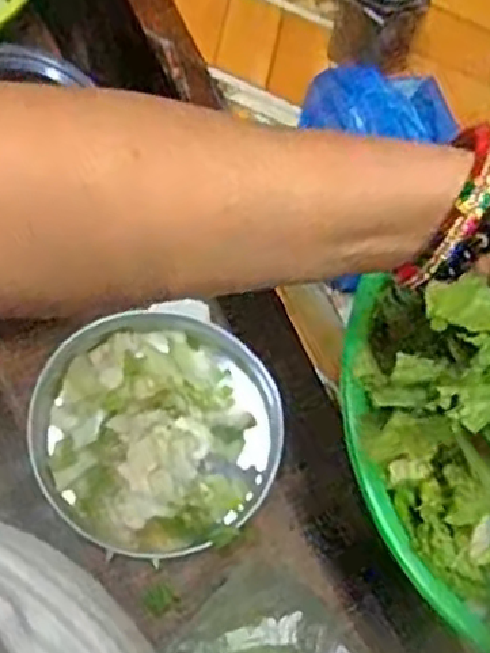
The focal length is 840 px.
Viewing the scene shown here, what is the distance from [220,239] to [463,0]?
1.571 ft

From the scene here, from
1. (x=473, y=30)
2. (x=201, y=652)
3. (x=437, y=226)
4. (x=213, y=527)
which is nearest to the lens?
(x=437, y=226)

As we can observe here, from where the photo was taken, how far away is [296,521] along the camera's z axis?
84.4 cm

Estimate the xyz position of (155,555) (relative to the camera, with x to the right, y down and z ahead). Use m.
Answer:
(-0.084, 0.216, 0.772)

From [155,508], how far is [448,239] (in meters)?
0.524

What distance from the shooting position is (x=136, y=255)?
12.35 inches

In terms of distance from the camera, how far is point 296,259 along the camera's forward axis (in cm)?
33.7

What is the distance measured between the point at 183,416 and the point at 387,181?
1.700ft

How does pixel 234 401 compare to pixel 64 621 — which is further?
pixel 234 401

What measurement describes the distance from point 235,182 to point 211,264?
0.034 m

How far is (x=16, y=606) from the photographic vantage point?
27.1cm

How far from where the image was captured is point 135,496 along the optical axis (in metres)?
0.773

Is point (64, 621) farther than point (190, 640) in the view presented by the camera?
No

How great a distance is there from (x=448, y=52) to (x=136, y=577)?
534 millimetres

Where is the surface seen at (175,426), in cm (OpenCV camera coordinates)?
(-6.6, 9.6, 78.9)

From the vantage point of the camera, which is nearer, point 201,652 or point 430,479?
point 430,479

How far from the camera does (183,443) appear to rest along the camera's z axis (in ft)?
2.565

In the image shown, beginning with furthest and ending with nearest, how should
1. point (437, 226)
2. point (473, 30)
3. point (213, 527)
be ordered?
1. point (213, 527)
2. point (473, 30)
3. point (437, 226)

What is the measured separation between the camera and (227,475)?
0.812 metres

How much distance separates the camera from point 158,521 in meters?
0.787

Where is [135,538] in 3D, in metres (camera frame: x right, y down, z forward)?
(-0.106, 0.204, 0.791)

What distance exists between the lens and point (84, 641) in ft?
0.909

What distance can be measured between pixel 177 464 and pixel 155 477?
0.91 inches
